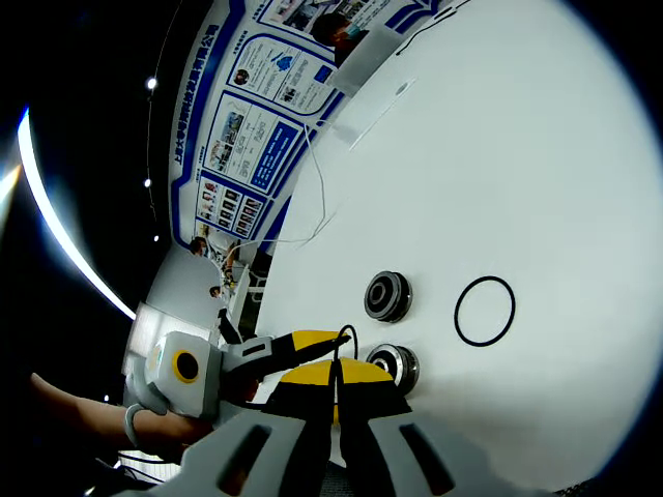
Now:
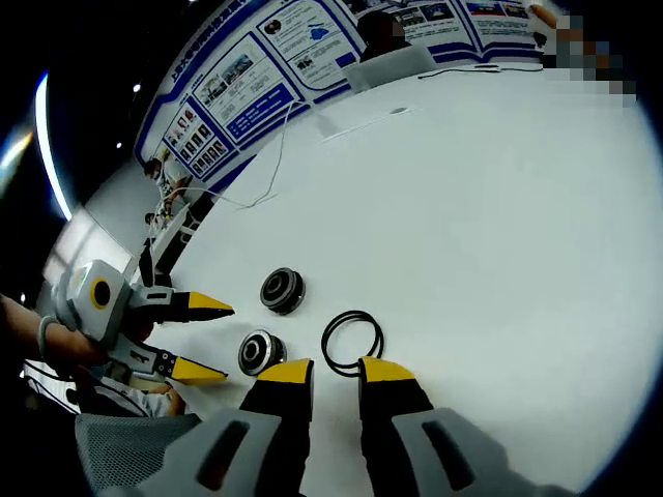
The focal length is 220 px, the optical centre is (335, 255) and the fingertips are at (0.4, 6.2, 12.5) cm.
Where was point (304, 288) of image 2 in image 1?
[410, 285]
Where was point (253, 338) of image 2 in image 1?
[376, 356]
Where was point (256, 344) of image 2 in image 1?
[382, 361]
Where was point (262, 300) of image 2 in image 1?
[370, 314]
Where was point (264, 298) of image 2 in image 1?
[372, 311]
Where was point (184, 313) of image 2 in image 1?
[292, 357]
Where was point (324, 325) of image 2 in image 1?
[451, 313]
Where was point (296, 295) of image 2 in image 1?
[405, 295]
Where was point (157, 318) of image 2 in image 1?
[260, 374]
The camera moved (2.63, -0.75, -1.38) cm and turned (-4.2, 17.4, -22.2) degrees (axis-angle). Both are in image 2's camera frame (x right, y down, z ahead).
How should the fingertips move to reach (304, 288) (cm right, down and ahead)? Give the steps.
In image 1: (410, 285)
Lens distortion: too large to triangulate
Depth by eye ~ 20.1 cm
Right of the camera = (x - centre x) * depth / focal length = (304 - 335) * 20.1 / 220 = -2.8 cm
Down from the camera = (y - centre y) * depth / focal length = (288 - 255) * 20.1 / 220 = 3.0 cm
From the fingertips = (right, down, depth) - fingertips = (-2.8, 3.0, 20.1) - (0.4, 6.2, 12.5) = (-3.2, -3.2, 7.6) cm
Is that point where the fingertips would close? no
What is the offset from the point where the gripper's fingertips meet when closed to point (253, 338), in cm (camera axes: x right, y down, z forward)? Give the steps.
In image 1: (376, 356)
Lens distortion: too large to triangulate
Depth by eye ~ 16.7 cm
Right of the camera ~ -6.9 cm
Down from the camera ~ 6.9 cm
From the fingertips = (right, down, depth) - fingertips = (-6.9, 6.9, 16.7) - (0.4, 6.2, 12.5) = (-7.3, 0.7, 4.2) cm
Is that point where the fingertips would close? no
